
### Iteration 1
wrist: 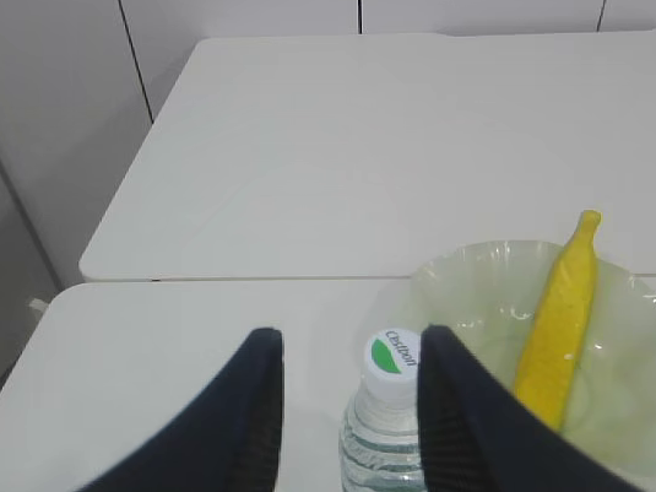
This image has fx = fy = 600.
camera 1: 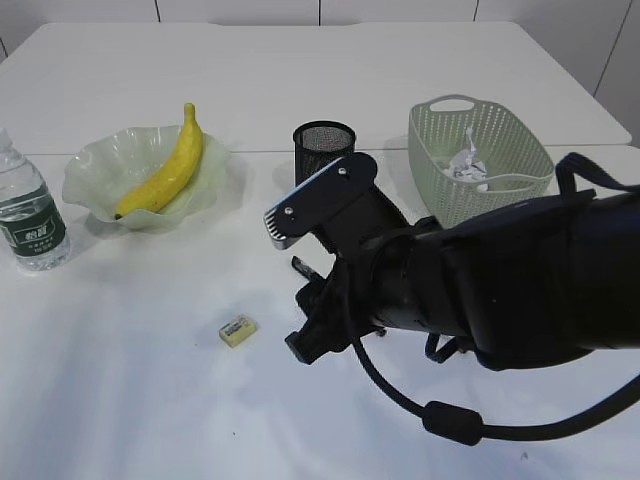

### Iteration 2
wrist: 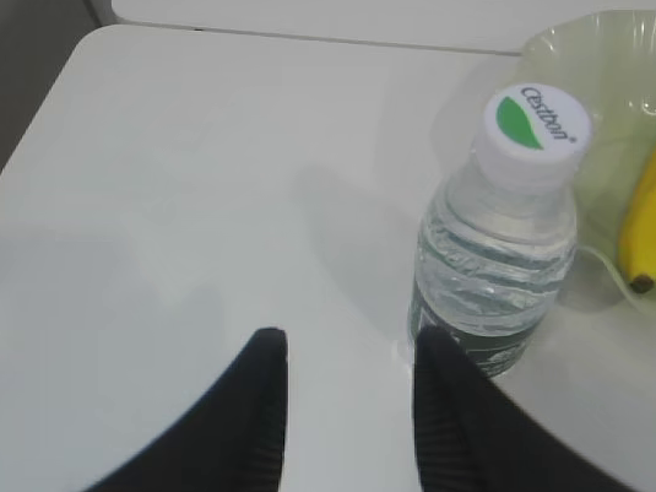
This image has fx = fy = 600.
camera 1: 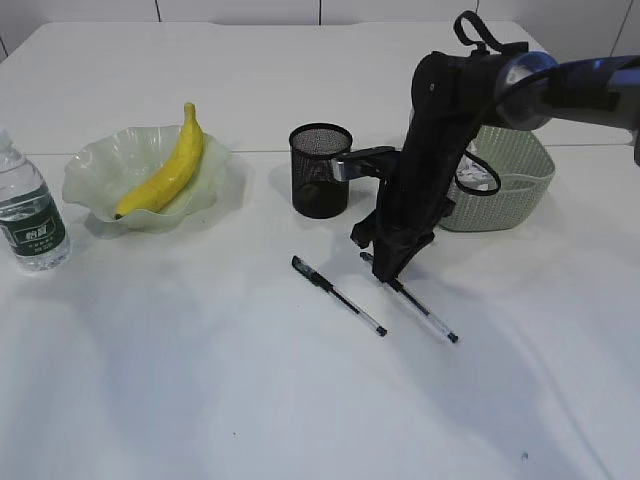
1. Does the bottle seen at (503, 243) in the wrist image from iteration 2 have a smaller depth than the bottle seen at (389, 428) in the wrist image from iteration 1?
Yes.
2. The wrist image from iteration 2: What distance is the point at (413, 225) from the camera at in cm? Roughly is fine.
Approximately 37 cm.
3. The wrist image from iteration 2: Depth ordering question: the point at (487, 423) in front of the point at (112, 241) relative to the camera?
Yes.
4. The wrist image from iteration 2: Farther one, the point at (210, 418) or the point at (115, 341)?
The point at (115, 341).
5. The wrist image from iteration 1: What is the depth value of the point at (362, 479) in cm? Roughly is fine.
Approximately 32 cm.
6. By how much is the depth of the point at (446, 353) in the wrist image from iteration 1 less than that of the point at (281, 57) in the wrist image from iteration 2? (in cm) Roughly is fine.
35 cm.
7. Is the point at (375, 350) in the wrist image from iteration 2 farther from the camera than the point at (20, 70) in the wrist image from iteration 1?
No.
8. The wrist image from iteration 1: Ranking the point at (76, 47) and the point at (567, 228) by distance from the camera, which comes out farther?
The point at (76, 47).
